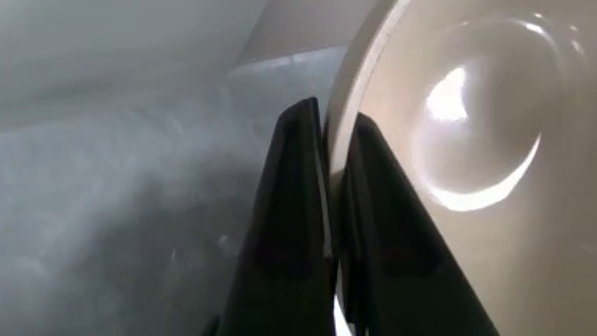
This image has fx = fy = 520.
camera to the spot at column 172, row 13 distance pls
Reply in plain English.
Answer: It's about 32.3 centimetres away.
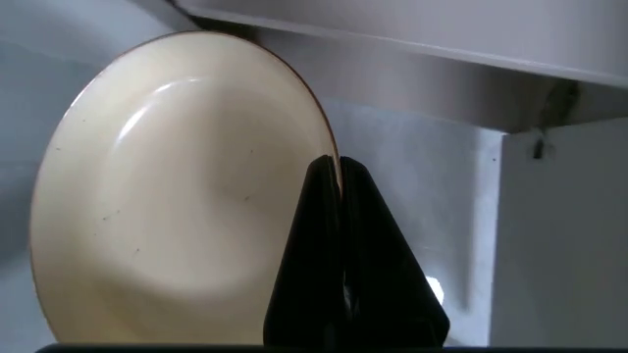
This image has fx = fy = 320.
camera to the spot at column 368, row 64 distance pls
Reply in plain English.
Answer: It's about 52.0 centimetres away.
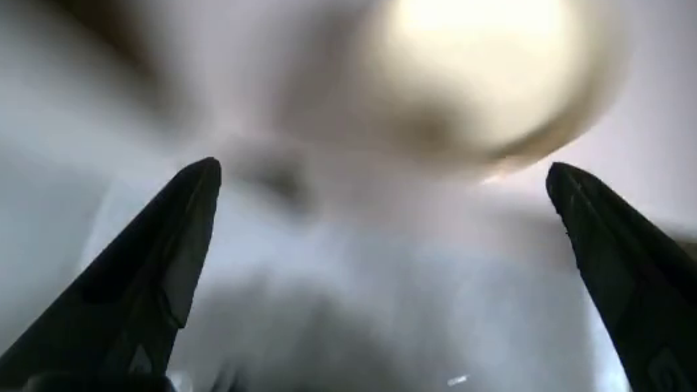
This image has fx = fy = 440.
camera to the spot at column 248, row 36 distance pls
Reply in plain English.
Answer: It's about 32.6 centimetres away.
